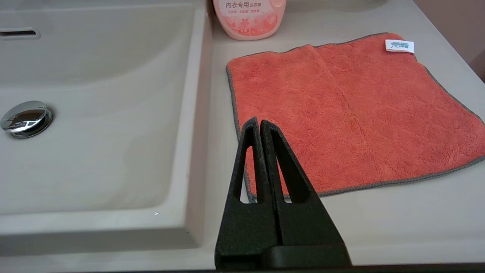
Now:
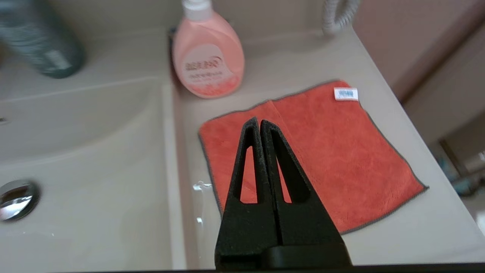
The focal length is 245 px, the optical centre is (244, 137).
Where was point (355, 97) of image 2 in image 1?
[410, 49]
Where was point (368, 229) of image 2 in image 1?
[425, 184]
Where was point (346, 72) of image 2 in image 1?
[399, 30]
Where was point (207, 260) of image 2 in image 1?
[215, 191]
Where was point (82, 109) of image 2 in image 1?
[110, 31]
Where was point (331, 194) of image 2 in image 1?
[377, 140]
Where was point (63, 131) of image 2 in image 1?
[89, 57]
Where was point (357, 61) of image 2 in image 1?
[413, 21]
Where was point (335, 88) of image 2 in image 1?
[387, 40]
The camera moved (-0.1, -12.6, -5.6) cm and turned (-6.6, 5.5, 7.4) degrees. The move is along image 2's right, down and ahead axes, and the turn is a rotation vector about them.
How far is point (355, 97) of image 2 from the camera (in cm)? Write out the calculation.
In image 1: (410, 49)
Lens distortion: small
Without the rotation = (410, 49) rotated by (6.6, -5.5, -7.4) degrees = (371, 2)
Shift in y = 2 - 97 = -95 px
Pixels from centre = 2 - 137 = -135 px
Depth = (focal length · move down - pixels from centre · move ahead) / shift = (245 · (-12.6) - (-135) · (-5.6)) / (-95) = (-3087 - 756) / (-95) = -3843 / (-95) = 40.5 cm
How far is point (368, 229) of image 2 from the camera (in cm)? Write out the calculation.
In image 1: (425, 184)
Lens distortion: small
Without the rotation = (425, 184) rotated by (6.6, -5.5, -7.4) degrees = (392, 133)
Shift in y = 133 - 229 = -96 px
Pixels from centre = 133 - 137 = -4 px
Depth = (focal length · move down - pixels from centre · move ahead) / shift = (245 · (-12.6) - (-4) · (-5.6)) / (-96) = (-3087 - 22.4) / (-96) = -3109.4 / (-96) = 32.4 cm
